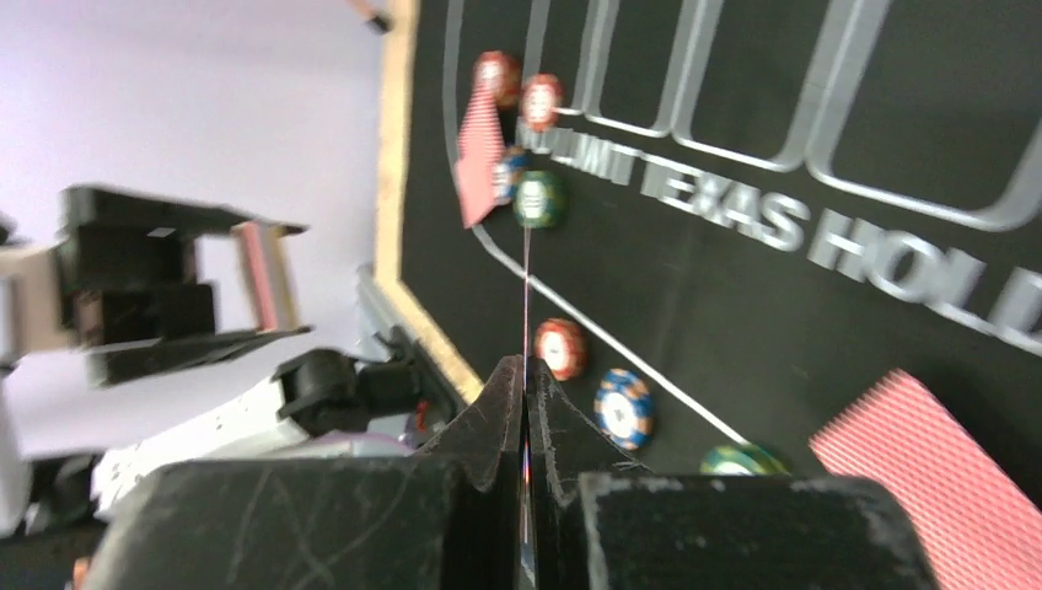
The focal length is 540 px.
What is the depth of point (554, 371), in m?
0.363
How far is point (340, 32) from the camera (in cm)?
69.9
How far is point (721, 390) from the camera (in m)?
0.265
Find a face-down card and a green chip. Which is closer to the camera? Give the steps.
Face-down card: at (945, 472), depth ≈ 17.7 cm
Green chip: at (538, 196), depth ≈ 36.9 cm
Depths: 17.7 < 36.9
Closer: face-down card
